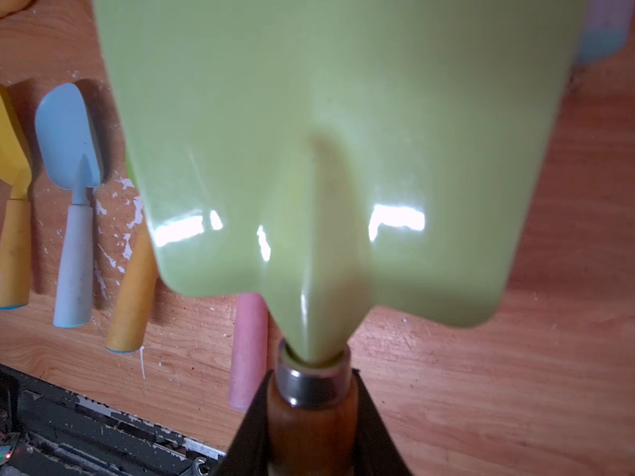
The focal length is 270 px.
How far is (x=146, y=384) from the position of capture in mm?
253

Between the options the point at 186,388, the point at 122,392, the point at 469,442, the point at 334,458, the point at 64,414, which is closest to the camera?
the point at 334,458

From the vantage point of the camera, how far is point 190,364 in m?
0.236

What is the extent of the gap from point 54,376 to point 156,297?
184 millimetres

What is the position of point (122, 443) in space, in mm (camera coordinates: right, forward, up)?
(-201, 275, -198)

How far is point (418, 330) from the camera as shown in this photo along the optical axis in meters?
0.177

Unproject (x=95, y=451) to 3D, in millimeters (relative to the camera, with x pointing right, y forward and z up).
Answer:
(-242, 290, -216)

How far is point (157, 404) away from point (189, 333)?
0.265ft

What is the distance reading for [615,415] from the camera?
0.151m

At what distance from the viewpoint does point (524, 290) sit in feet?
0.517

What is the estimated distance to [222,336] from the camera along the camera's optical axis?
0.223 m

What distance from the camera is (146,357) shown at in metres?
0.251

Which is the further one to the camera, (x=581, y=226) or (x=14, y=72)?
(x=14, y=72)

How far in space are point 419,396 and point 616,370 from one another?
0.342ft

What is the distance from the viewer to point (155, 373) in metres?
0.249

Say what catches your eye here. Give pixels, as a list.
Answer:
- pale green shovel (331, 144)

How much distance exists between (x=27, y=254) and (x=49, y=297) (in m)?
0.047

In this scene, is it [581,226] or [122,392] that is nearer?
[581,226]
